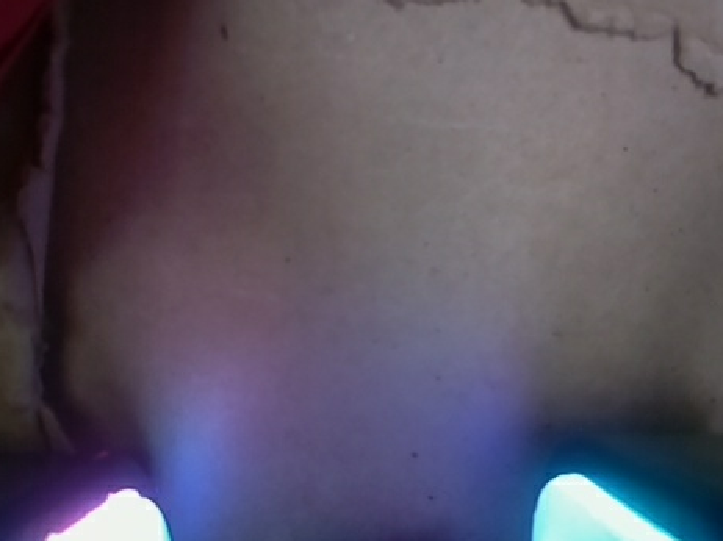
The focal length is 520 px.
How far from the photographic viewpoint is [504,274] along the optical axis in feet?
0.256

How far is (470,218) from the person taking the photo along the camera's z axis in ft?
0.254

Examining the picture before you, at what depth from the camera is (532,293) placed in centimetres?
7.8

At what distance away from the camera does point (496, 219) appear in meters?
0.078
